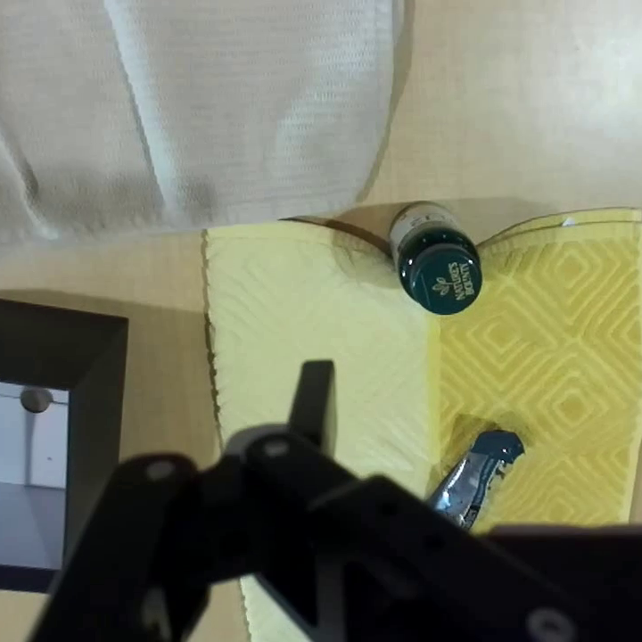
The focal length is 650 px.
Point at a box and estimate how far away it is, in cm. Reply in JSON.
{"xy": [7, 493], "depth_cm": 49.3}
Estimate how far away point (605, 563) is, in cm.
9.0
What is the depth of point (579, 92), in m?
0.438
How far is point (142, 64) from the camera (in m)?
0.393
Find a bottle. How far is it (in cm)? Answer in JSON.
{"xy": [431, 246], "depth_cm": 37.6}
